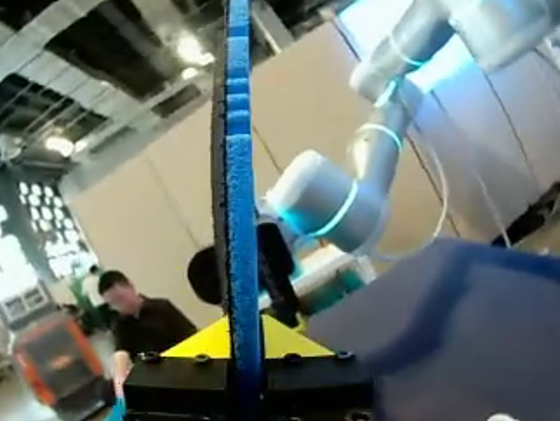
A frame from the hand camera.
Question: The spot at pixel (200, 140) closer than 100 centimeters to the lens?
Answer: No

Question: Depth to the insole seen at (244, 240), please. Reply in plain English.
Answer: Approximately 8 centimeters.

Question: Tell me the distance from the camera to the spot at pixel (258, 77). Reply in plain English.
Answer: Its depth is about 227 centimeters.

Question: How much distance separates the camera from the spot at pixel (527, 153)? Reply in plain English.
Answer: It's 221 centimeters away.

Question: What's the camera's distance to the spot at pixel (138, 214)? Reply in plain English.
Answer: Approximately 256 centimeters.

